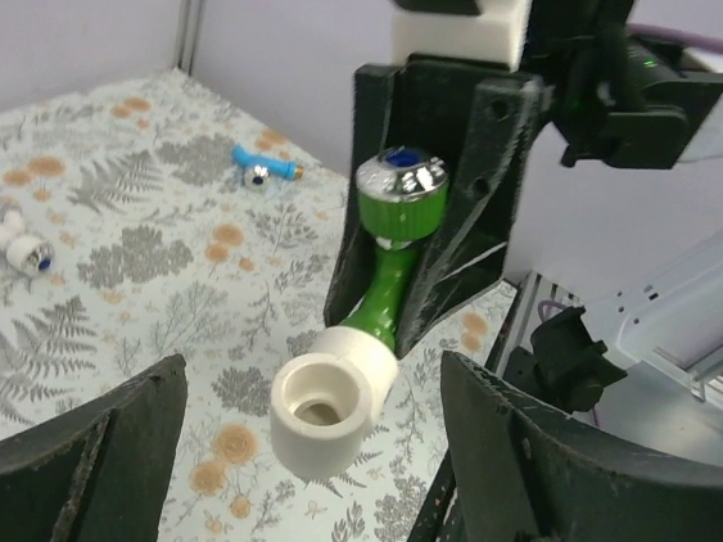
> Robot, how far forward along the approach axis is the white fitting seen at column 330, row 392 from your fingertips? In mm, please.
10
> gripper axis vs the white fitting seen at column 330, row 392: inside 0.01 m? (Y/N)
N
